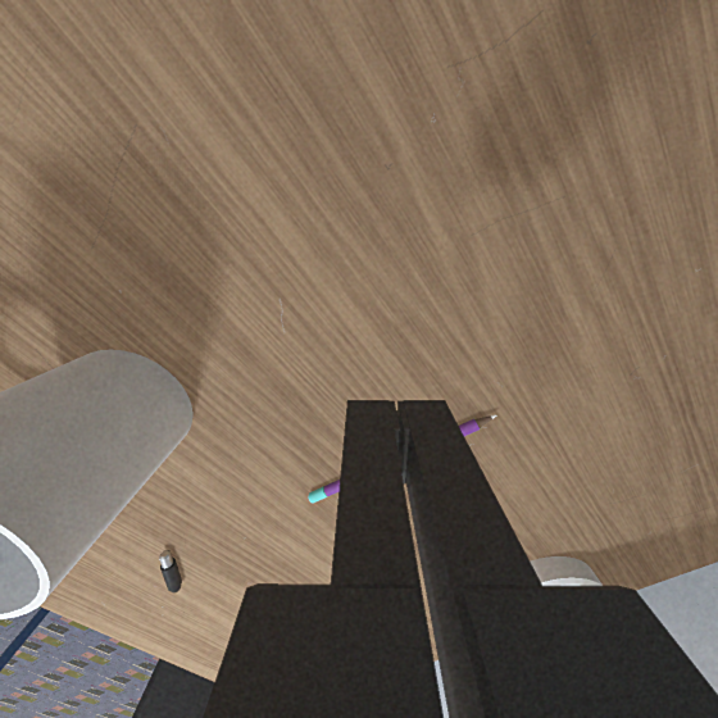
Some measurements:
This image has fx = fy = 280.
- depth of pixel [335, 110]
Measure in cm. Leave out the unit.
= 11.9
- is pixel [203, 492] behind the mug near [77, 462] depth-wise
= Yes.
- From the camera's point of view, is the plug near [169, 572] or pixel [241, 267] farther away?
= plug near [169, 572]
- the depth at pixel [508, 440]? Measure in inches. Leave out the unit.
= 7.6
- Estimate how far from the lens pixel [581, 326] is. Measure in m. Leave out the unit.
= 0.160
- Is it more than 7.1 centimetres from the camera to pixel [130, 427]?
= Yes.
